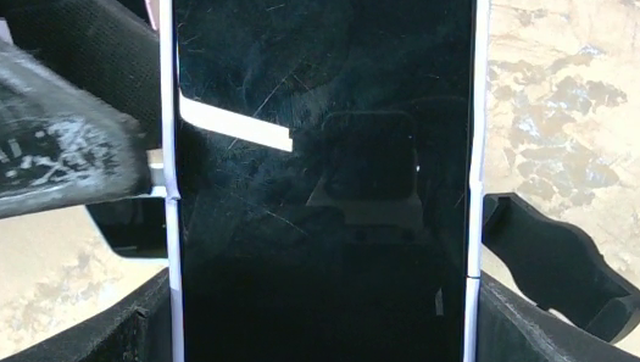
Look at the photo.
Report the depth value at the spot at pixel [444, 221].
That's 4.7 in.
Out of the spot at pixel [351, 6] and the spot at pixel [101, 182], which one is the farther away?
That's the spot at pixel [351, 6].
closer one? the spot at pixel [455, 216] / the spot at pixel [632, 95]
It looks like the spot at pixel [455, 216] is nearer.
